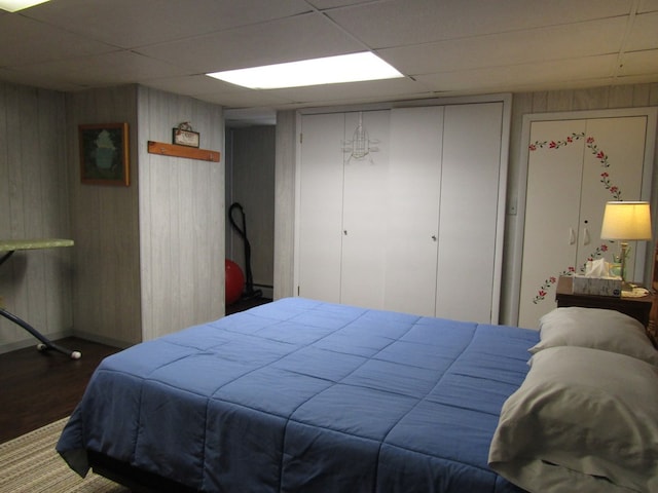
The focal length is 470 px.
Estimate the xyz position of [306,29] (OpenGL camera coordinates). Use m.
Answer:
(-0.12, 1.18, -2.55)

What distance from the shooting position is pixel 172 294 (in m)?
4.43

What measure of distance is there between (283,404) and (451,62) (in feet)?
8.17

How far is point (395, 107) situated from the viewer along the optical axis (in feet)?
14.7

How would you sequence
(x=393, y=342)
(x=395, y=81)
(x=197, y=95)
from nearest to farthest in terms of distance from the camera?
(x=393, y=342)
(x=395, y=81)
(x=197, y=95)

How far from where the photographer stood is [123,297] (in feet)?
13.9

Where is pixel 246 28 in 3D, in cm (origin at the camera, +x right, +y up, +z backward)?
(-45, 119, -255)

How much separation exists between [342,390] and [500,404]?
0.60 m

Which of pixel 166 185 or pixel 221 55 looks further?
pixel 166 185

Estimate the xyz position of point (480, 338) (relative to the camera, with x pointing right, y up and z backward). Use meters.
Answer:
(0.83, -0.50, -2.56)

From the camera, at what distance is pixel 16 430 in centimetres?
279

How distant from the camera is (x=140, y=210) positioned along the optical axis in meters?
4.06

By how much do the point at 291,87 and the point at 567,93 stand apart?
7.56ft

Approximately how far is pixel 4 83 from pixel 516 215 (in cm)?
455

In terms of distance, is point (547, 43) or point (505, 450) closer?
point (505, 450)

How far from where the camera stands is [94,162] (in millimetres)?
4266

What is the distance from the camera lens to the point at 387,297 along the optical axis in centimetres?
469

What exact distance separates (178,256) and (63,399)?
1.61m

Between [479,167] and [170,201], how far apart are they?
2843mm

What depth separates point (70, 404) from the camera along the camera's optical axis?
3178 mm

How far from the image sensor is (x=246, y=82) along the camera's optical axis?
392cm

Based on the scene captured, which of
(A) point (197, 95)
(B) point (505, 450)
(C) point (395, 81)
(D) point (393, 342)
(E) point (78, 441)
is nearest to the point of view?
(B) point (505, 450)
